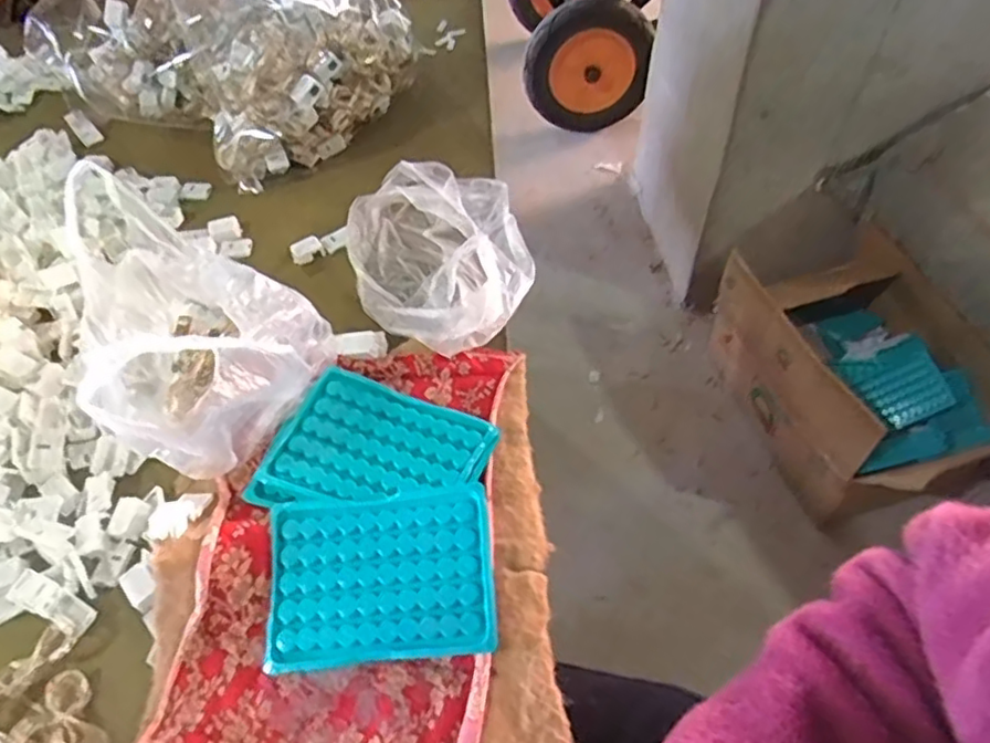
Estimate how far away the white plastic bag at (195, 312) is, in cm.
45.3
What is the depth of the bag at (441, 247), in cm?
55.5
